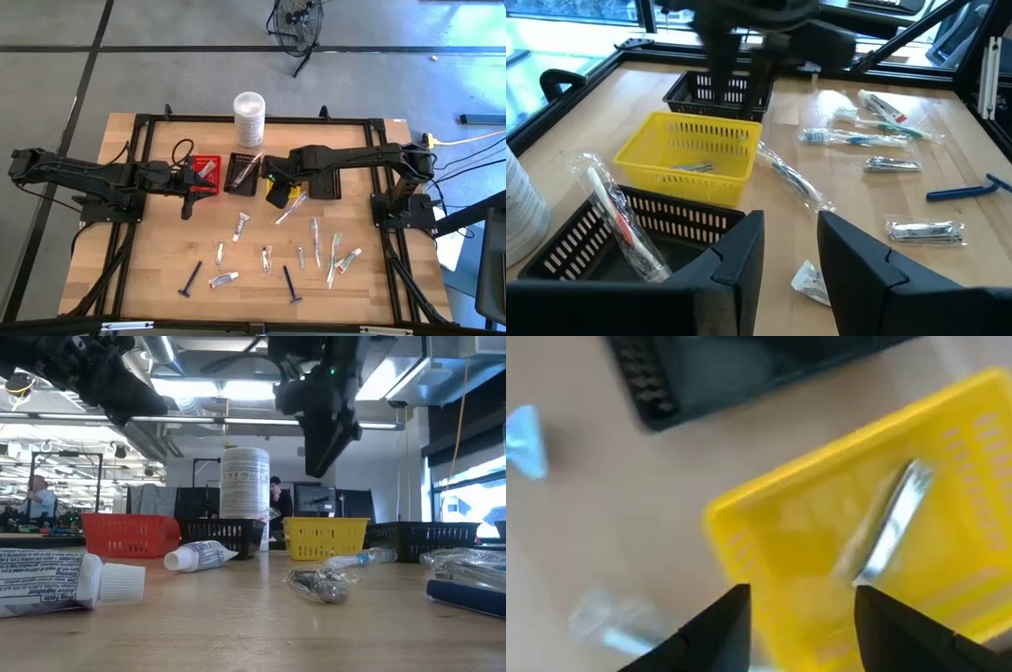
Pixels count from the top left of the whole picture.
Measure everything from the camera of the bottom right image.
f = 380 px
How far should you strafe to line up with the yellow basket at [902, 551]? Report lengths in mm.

It comes to 67 mm right.

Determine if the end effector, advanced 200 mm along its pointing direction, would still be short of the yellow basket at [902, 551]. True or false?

False

